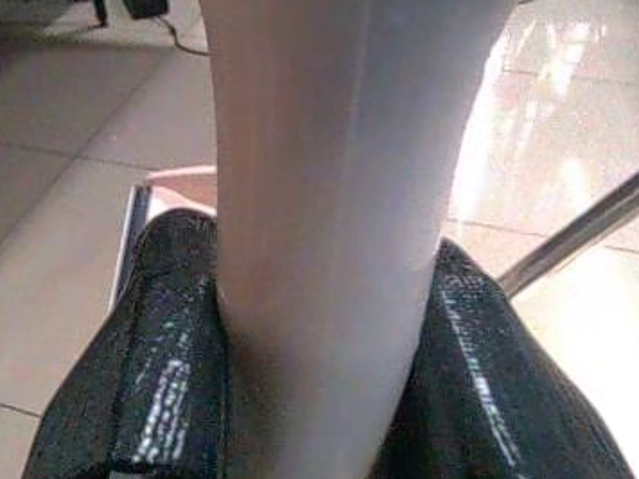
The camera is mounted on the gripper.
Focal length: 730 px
Q: At what distance from the camera does the surface at 101,343 appear, in cm?
A: 6.8 cm.
Q: What is the true 3D distance from the surface at 627,198 to the surface at 347,406, in cm?
A: 45.5 cm.
Q: What's the camera depth reading for the surface at 2,257, in cm?
A: 111.0 cm.
